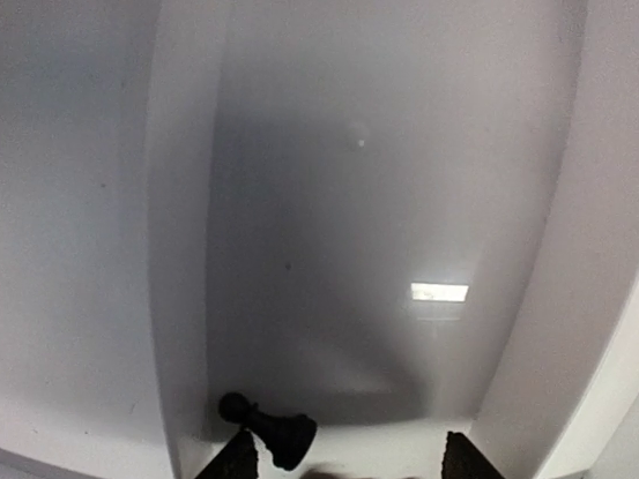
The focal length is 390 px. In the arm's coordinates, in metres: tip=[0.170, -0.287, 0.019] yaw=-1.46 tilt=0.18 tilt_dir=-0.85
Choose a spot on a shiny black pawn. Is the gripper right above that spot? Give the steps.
Shiny black pawn: pixel (288, 436)
Spot straight below the gripper: (346, 430)
Offset right in the picture ≈ -0.016 m
Offset up in the picture ≈ 0.003 m
Picture right, in the arm's axes = (cos(yaw), sin(yaw)) = (cos(-1.46), sin(-1.46)) = (0.111, -0.994)
Picture up, in the arm's axes = (-sin(yaw), cos(yaw)) = (0.994, 0.111)
Move = offset right × picture right + offset up × picture up = -0.016 × (0.111, -0.994) + 0.003 × (0.994, 0.111) = (0.001, 0.016) m
Target = tip + move = (0.170, -0.287) + (0.001, 0.016) = (0.171, -0.271) m
Length of the move = √(0.001² + 0.016²) = 0.016 m
Lined up (within 0.02 m)? 0.016 < 0.02, so yes
